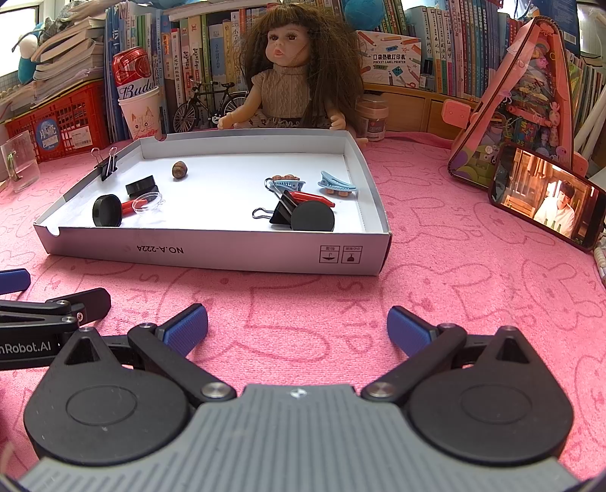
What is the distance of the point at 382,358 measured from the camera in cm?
13.9

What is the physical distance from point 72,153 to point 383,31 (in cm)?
69.5

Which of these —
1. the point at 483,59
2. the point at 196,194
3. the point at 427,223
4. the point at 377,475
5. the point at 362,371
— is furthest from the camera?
the point at 483,59

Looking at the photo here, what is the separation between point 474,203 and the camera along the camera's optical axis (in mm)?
278

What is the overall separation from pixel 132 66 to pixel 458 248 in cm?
51.7

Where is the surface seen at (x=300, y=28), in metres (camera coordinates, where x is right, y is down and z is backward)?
(0.001, -0.287, -0.302)

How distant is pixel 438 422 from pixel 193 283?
0.553 feet

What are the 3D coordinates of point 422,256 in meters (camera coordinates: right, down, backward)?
(0.096, 0.011, -0.206)

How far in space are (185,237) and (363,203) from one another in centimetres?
15.1

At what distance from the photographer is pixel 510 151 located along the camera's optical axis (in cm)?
25.0

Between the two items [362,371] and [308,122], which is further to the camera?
[308,122]

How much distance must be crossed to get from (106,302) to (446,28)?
605 mm

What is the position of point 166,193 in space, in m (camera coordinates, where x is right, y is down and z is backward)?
(-0.142, -0.051, -0.274)

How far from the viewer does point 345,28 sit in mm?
323

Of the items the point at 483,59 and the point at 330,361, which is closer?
the point at 330,361

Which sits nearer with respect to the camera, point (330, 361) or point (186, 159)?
point (330, 361)

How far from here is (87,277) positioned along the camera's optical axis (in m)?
0.174

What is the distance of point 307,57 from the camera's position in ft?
1.097

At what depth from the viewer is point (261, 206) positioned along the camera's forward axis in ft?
0.837

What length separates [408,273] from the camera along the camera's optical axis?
192 millimetres

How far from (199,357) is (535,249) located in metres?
0.309

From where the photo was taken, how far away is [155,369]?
0.065 m

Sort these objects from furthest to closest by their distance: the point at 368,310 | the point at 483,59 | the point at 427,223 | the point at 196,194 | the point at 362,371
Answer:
the point at 483,59 → the point at 196,194 → the point at 427,223 → the point at 368,310 → the point at 362,371
